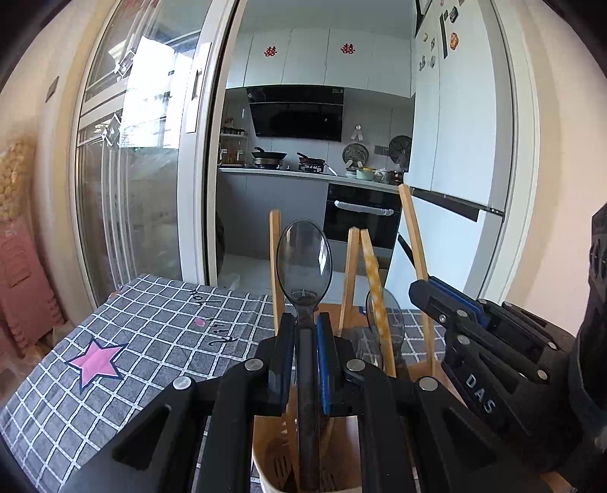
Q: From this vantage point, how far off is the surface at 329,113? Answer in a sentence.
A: The surface at 329,113 sits about 1.85 metres away.
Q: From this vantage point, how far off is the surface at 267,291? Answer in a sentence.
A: The surface at 267,291 sits about 1.60 metres away.
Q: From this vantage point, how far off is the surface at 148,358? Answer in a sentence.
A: The surface at 148,358 sits about 0.27 metres away.
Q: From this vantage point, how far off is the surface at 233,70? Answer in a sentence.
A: The surface at 233,70 sits about 1.61 metres away.
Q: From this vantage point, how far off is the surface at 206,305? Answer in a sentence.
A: The surface at 206,305 sits about 0.42 metres away.
